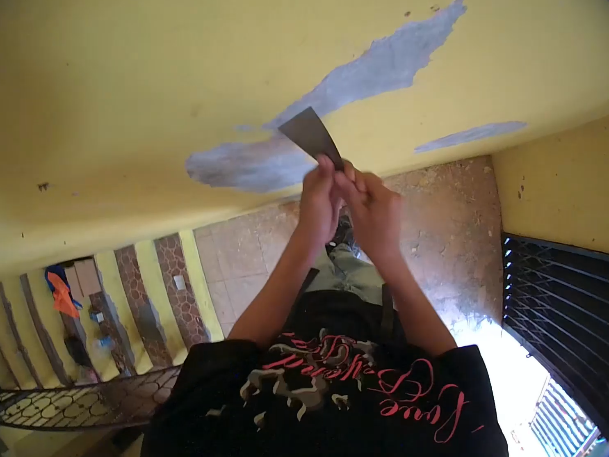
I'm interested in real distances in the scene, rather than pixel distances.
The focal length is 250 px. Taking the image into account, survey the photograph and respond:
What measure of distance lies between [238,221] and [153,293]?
36.21 inches

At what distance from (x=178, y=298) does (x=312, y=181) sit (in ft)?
6.508

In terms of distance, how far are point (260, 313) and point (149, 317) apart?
186.0cm

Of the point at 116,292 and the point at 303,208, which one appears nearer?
the point at 303,208

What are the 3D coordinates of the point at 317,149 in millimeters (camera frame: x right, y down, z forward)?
(17, -97, 296)

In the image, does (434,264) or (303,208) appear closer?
(303,208)

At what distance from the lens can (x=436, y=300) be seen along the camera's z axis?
67.65 inches

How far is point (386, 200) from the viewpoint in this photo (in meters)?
0.303

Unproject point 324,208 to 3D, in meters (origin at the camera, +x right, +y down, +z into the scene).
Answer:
(0.026, -0.025, 0.318)

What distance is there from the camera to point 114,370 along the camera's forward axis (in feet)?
4.761

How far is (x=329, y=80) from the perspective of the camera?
200mm

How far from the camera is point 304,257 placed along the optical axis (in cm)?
34.9

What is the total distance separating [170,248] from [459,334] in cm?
260.1

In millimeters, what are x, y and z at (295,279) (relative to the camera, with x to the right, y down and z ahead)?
(-12, 75, 364)

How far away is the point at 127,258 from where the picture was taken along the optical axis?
164.1cm

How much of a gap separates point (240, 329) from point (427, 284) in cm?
174.3

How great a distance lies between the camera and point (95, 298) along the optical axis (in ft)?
4.733

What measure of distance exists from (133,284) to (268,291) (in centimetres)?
189.0

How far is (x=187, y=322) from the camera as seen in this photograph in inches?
72.59

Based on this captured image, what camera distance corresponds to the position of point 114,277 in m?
1.551
